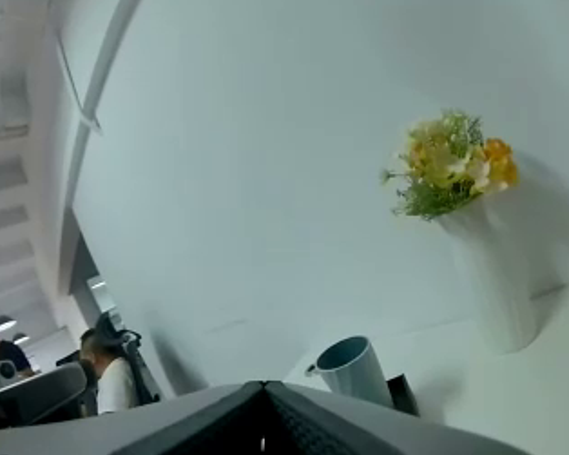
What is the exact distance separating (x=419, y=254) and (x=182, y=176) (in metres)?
0.744

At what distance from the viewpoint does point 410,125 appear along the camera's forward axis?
1.518 feet

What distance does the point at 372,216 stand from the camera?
0.553 meters

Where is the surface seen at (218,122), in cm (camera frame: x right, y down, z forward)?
(-18.1, -29.3, 72.1)

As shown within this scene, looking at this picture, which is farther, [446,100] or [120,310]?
[120,310]

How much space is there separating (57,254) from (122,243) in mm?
2013

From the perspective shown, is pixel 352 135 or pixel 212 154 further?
pixel 212 154

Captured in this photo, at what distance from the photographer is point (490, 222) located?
0.328 meters

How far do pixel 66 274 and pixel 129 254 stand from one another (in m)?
2.766

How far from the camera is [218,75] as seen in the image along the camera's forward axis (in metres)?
0.678

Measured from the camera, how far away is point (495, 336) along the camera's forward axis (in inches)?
13.50

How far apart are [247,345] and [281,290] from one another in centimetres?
31.9

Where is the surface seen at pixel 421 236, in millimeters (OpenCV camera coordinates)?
(264, 16, 502)

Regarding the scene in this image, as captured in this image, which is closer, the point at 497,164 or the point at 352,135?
the point at 497,164

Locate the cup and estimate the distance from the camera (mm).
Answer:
(348, 365), 302 mm

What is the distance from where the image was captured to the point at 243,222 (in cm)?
76.6

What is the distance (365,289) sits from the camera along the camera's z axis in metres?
0.606

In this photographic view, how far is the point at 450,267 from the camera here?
48.0 centimetres
